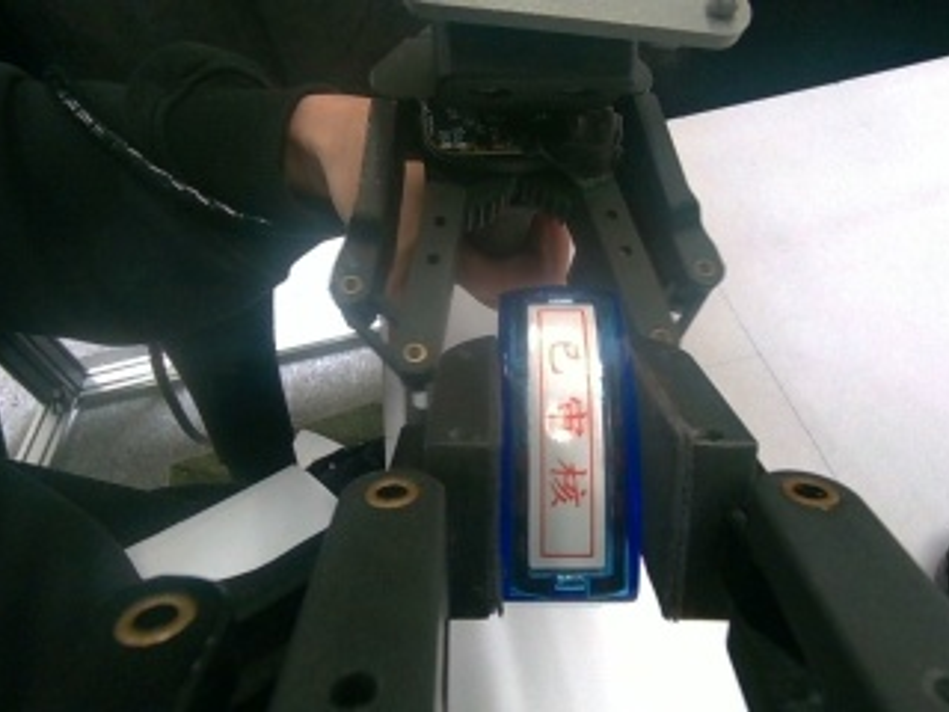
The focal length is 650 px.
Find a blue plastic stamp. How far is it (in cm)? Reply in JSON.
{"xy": [570, 434], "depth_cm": 9.1}
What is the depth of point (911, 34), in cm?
109.4
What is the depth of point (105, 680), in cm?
5.1
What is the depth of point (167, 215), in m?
0.275
